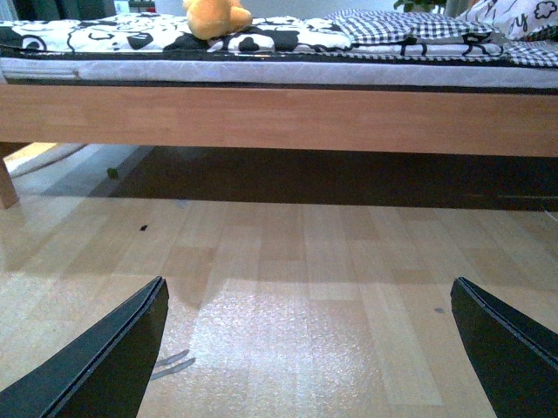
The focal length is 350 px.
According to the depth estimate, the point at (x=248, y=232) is 42.3 inches from the camera.
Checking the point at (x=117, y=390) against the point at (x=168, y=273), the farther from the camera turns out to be the point at (x=168, y=273).
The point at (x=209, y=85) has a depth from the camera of 37.6 inches.
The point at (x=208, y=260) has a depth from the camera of 37.9 inches.
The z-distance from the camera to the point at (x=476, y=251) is 39.5 inches.
